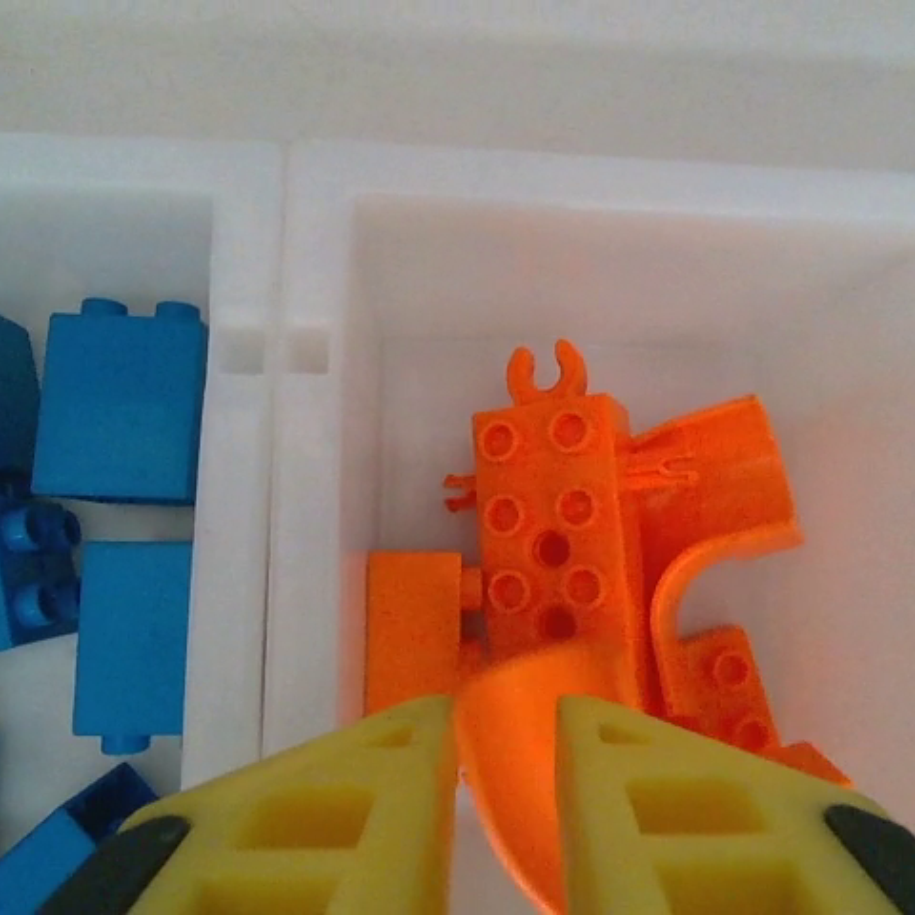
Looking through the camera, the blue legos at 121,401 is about 0.153 meters away.
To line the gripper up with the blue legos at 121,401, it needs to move 0.079 meters left.
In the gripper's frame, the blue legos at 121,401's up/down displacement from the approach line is 0.016 meters up.
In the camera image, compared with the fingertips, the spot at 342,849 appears lower.
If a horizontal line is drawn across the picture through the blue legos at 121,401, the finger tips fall below it.
